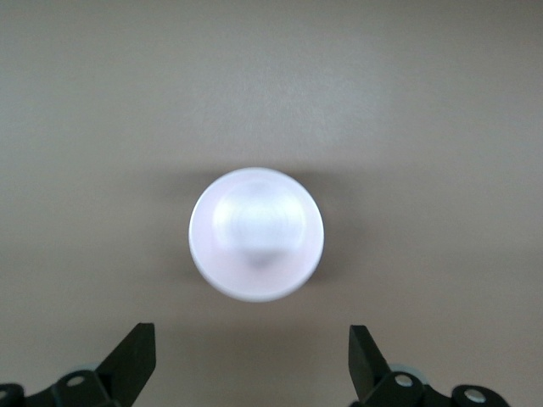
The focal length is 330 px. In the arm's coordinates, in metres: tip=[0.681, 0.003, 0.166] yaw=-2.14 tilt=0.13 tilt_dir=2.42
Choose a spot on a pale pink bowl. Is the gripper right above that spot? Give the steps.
Pale pink bowl: at (255, 233)
Spot straight below the gripper: (267, 232)
Offset right in the image ≈ -0.012 m
Offset up in the image ≈ -0.002 m
Image right, in the arm's axes = (cos(yaw), sin(yaw)) = (cos(-2.14), sin(-2.14)) = (-0.539, -0.842)
Image up, in the arm's axes = (-sin(yaw), cos(yaw)) = (0.842, -0.539)
Move = offset right × image right + offset up × image up = -0.012 × (-0.539, -0.842) + (-0.002) × (0.842, -0.539) = (0.005, 0.011) m
Target = tip + move = (0.681, 0.003) + (0.005, 0.011) = (0.686, 0.014) m
Length of the move = √(0.005² + 0.011²) = 0.012 m
Lined up (within 0.02 m)? 0.012 < 0.02, so yes
